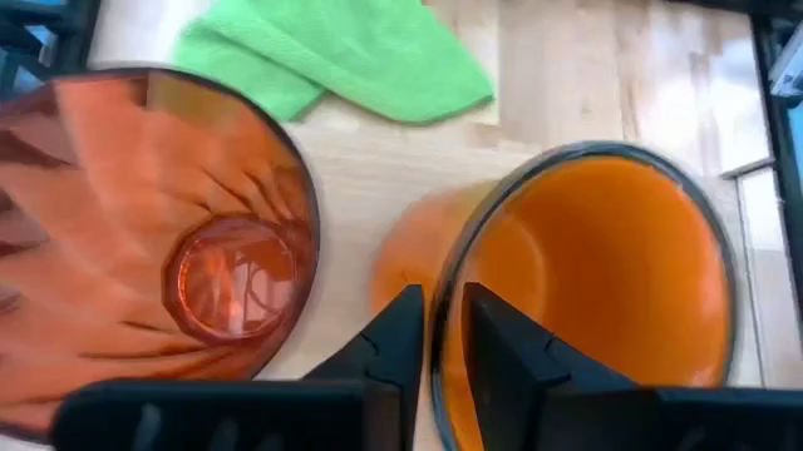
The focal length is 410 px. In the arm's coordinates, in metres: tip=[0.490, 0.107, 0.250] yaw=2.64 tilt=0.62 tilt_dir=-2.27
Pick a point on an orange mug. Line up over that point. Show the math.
Orange mug: pixel (590, 238)
Going straight down, the gripper lands at: (442, 300)
Error right in the image: about 0.069 m
Error up in the image: about 0.029 m
Image right, in the arm's axes = (cos(yaw), sin(yaw)) = (cos(2.64), sin(2.64)) = (-0.877, 0.481)
Image up, in the arm's axes = (-sin(yaw), cos(yaw)) = (-0.481, -0.877)
Move = error right * image right + error up * image up = 0.069 * (-0.877, 0.481) + 0.029 * (-0.481, -0.877) = (-0.074, 0.008) m
New position = tip + move = (0.490, 0.107) + (-0.074, 0.008) = (0.416, 0.115) m
Length of the move = sqrt((-0.074)^2 + 0.008^2) = 0.074 m
Lined up already (within 0.02 m)? 0.074 >= 0.02, so no
